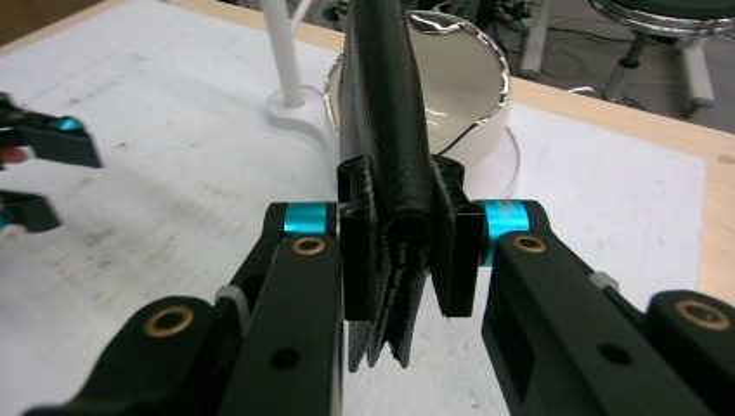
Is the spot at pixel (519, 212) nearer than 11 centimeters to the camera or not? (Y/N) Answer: Y
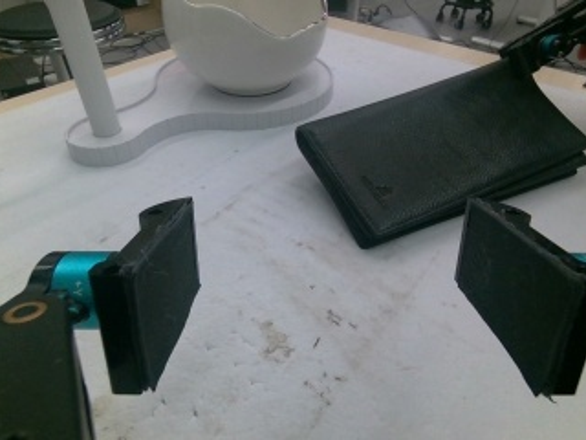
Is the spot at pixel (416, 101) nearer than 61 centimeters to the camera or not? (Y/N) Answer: Y
